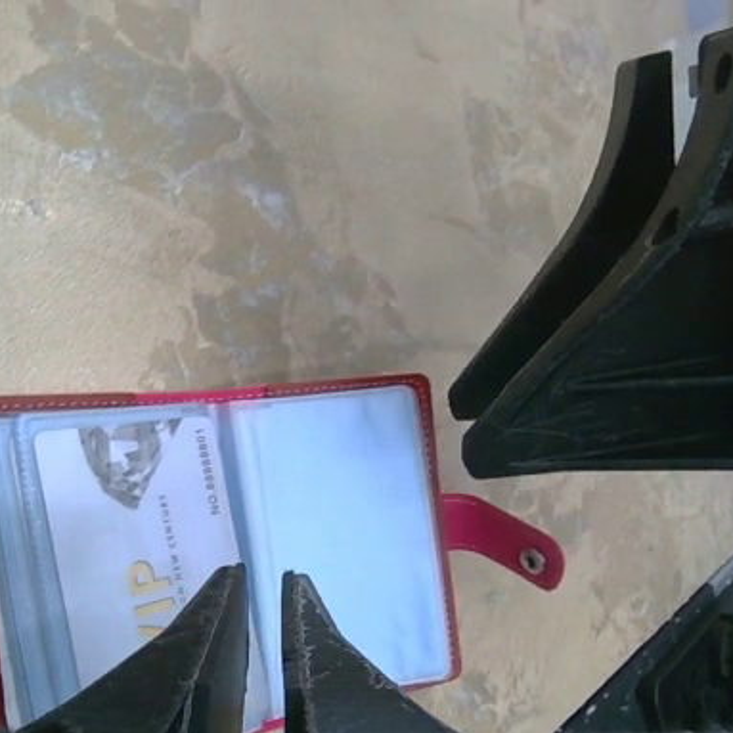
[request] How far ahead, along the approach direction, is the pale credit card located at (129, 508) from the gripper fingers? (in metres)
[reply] 0.039m from the fingertips.
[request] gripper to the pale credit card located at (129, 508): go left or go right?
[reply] That's left.
